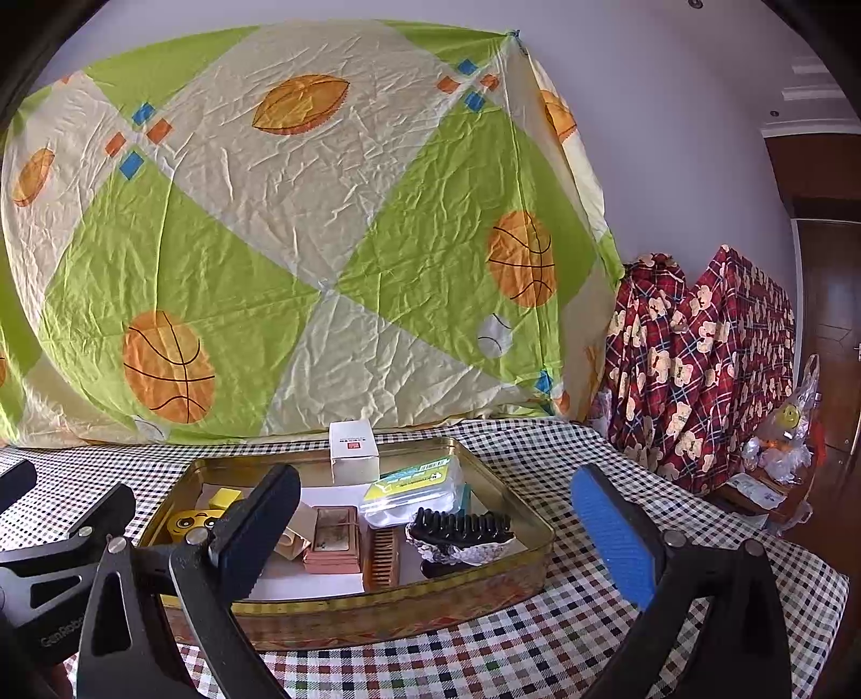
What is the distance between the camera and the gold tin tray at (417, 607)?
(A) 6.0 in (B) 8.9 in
A
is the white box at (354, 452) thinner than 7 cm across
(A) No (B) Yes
B
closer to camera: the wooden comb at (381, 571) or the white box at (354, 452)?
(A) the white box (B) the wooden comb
B
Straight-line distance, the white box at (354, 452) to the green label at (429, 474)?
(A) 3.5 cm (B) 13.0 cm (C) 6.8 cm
C
